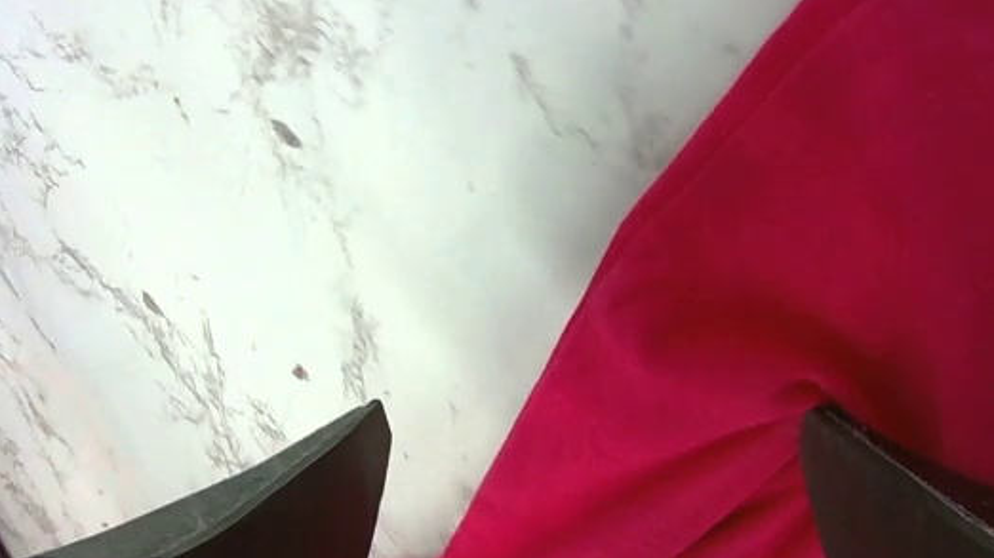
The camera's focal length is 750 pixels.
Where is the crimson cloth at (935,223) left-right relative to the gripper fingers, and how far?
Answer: right 55 mm
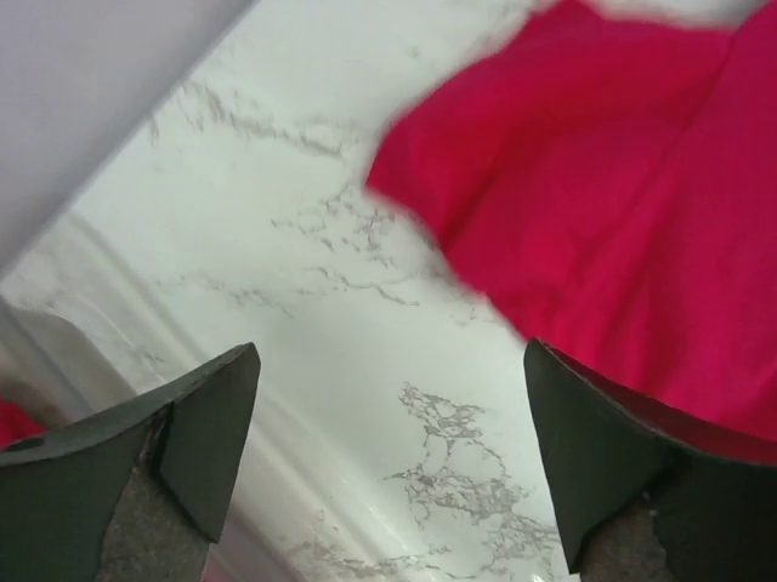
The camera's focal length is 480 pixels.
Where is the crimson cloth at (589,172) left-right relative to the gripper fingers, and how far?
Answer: right 113 mm
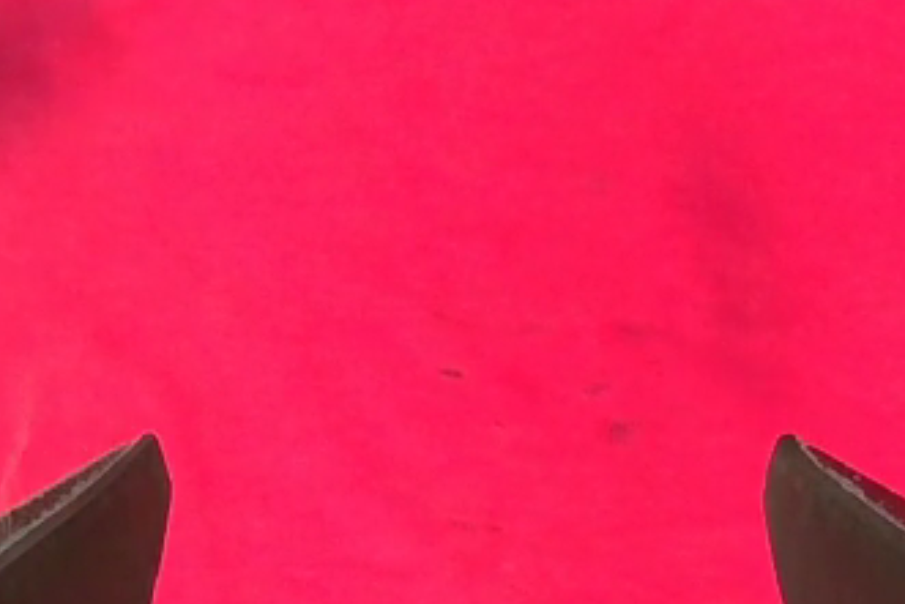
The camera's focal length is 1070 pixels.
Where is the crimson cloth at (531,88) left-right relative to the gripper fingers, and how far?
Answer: right 20 mm
